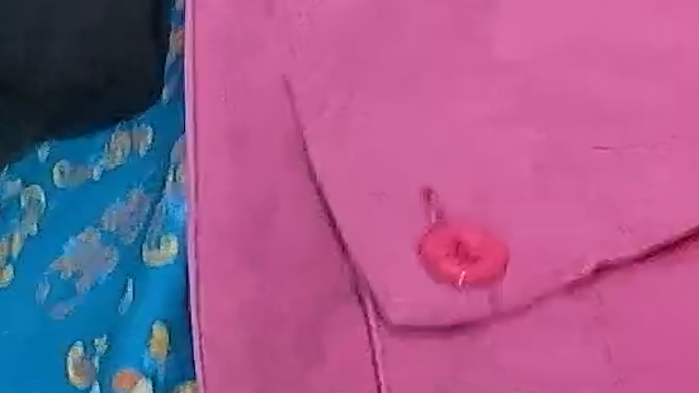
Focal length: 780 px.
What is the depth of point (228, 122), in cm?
14.6
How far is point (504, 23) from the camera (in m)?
0.187
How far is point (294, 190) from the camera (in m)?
0.143
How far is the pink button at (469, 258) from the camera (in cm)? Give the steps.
Real size ≈ 1.6 cm
Opposite edges: (418, 245), (505, 267)
Size in the image = √((505 − 418)² + (267 − 245)²) = 90 px
Depth = focal length × real size ÷ size in the image = 780 × 1.6 ÷ 90 = 13.9 cm
